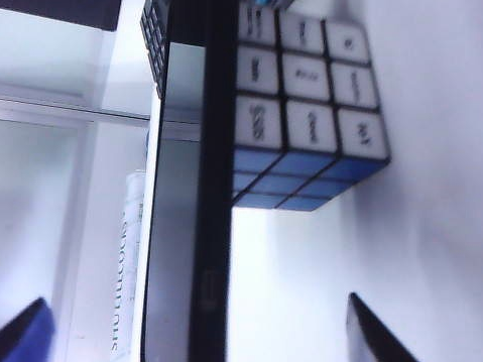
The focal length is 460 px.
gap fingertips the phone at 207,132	4 centimetres
